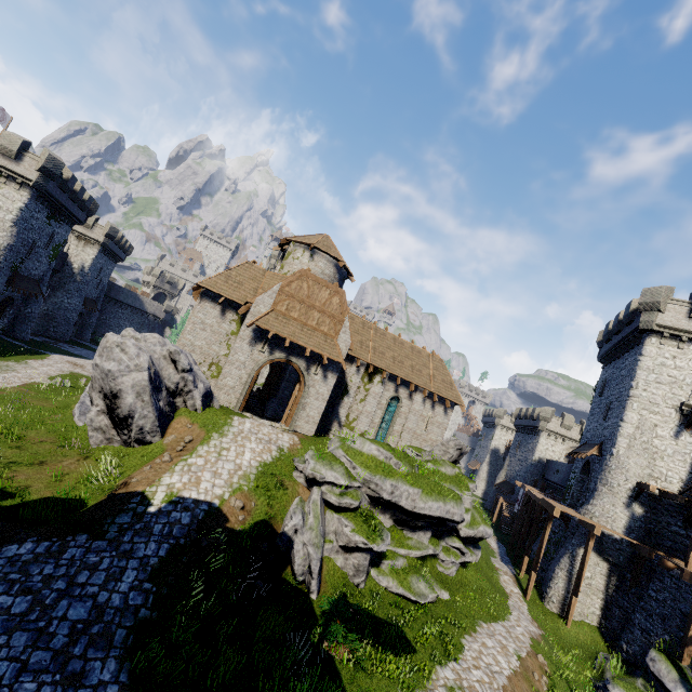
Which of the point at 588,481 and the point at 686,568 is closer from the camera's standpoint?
the point at 686,568

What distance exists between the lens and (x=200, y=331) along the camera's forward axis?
847 inches

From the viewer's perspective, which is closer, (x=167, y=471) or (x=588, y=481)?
(x=167, y=471)

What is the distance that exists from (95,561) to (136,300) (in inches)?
2656

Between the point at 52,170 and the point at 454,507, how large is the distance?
4097 cm

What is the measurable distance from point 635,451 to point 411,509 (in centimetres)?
1752

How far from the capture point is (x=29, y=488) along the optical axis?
11.9m

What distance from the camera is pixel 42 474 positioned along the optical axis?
42.1 feet

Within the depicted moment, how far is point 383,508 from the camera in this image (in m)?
16.6

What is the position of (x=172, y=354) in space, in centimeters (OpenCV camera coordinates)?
(-824, 38, 1642)

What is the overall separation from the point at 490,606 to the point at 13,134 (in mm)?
47865

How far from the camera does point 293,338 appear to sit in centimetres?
1989

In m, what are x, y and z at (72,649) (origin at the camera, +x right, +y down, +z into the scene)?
(-5.51, 6.13, 6.99)

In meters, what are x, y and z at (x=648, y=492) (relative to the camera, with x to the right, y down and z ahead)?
(19.47, 9.44, 22.30)

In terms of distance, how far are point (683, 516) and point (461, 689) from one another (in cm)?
2004

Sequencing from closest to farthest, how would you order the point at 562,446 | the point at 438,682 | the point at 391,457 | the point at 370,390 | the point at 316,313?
the point at 438,682, the point at 391,457, the point at 316,313, the point at 370,390, the point at 562,446

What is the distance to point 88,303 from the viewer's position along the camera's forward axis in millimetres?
51062

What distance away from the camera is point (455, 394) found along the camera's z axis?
28.6 metres

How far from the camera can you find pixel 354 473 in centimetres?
1606

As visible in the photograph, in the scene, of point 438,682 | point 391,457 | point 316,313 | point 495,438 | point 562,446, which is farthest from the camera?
point 495,438

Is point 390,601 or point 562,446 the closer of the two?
point 390,601

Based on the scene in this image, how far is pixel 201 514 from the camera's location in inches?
448

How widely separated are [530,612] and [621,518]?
829 cm
